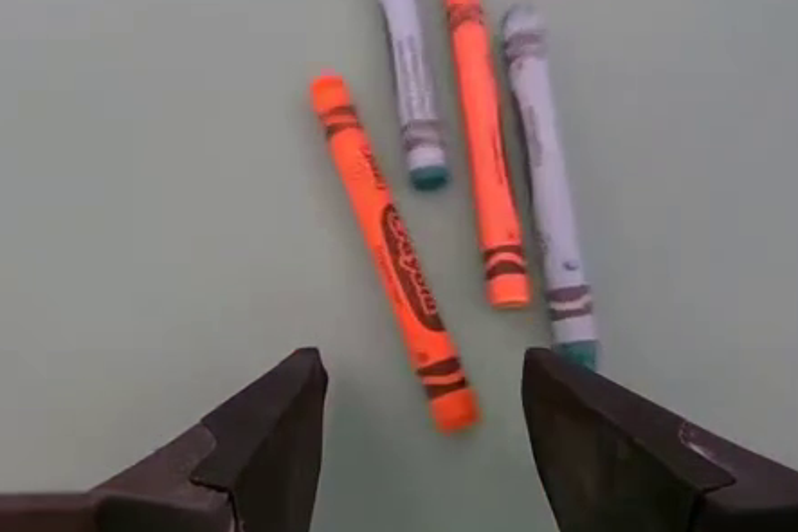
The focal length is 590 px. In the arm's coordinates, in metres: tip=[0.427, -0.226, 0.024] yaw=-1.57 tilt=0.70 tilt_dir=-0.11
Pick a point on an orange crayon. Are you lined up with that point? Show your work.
Orange crayon: at (391, 247)
Spot straight below the gripper: (416, 387)
Error right in the picture: about -0.005 m
Error up in the picture: about 0.028 m
Picture right, in the arm's axes = (cos(yaw), sin(yaw)) = (cos(-1.57), sin(-1.57)) = (0.001, -1.000)
Picture up, in the arm's axes = (-sin(yaw), cos(yaw)) = (1.000, 0.001)
Move = error right * picture right + error up * picture up = -0.005 * (0.001, -1.000) + 0.028 * (1.000, 0.001) = (0.028, 0.005) m
Goal = tip + move = (0.427, -0.226) + (0.028, 0.005) = (0.455, -0.221) m
Distance to move = sqrt(0.028^2 + 0.005^2) = 0.028 m
Lined up (within 0.02 m)? 0.028 >= 0.02, so no
